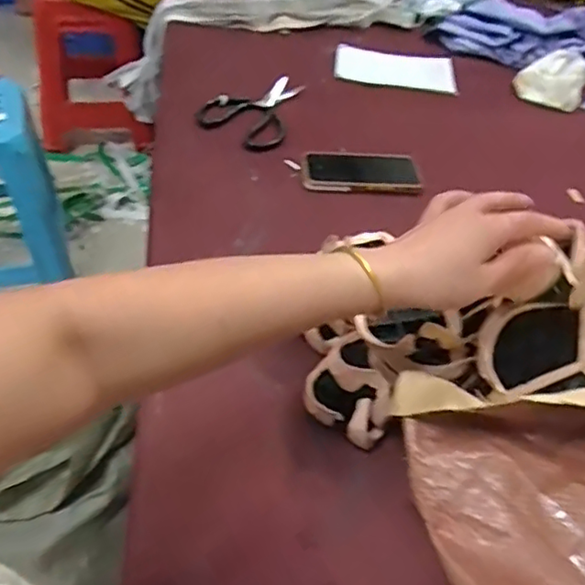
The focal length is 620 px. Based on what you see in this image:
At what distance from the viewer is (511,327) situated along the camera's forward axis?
0.515 meters

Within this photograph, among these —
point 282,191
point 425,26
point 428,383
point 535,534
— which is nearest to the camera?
point 535,534

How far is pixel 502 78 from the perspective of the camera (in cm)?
115.7

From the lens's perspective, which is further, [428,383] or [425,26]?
[425,26]

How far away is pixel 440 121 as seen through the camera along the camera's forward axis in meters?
0.997

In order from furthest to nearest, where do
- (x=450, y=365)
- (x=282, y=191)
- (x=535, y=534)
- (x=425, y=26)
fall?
(x=425, y=26)
(x=282, y=191)
(x=450, y=365)
(x=535, y=534)

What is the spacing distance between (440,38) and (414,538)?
100.3 centimetres

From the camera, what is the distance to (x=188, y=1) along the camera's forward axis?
1.134 m

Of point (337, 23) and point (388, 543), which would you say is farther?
point (337, 23)

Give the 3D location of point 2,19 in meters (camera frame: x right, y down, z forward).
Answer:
(-1.135, -1.066, 2.405)

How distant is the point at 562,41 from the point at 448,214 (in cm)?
89.0

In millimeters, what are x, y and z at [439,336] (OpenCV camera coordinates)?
(116, 34, 485)

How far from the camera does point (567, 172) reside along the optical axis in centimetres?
92.7

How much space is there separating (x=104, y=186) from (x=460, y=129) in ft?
3.992

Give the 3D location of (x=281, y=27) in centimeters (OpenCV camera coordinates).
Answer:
(-2.0, -51.5, 119.3)

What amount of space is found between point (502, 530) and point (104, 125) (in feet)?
6.283

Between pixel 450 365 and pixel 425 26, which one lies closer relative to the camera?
pixel 450 365

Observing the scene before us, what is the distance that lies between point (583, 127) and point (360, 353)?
680 millimetres

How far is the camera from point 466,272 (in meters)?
0.401

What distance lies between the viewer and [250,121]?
0.938 meters

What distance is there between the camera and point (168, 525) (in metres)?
0.493

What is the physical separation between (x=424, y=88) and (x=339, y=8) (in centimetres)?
26.2

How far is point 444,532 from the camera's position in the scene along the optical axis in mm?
446
